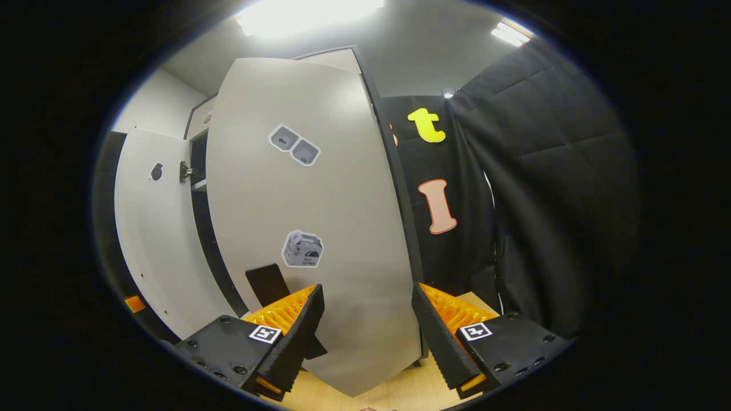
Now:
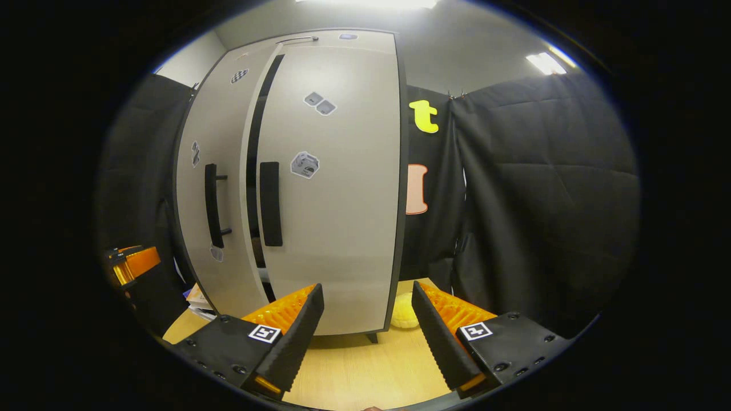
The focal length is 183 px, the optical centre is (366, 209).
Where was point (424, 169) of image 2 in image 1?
[442, 182]
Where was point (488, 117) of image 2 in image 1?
[490, 108]
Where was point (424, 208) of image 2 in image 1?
[453, 222]
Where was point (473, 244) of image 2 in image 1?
[512, 248]
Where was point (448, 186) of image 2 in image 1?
[472, 193]
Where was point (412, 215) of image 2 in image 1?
[442, 233]
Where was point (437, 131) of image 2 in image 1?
[444, 138]
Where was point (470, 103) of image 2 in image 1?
[467, 98]
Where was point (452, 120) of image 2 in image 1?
[456, 121]
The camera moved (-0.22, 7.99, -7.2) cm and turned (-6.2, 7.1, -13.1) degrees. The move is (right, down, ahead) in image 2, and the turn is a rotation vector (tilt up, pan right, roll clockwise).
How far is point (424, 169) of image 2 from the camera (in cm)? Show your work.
Same point in image 1: (442, 182)
Lens distortion: too large to triangulate
Estimated depth ≈ 100.4 cm
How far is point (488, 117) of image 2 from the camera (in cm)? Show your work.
Same point in image 1: (490, 108)
Lens distortion: too large to triangulate
Estimated depth ≈ 72.8 cm
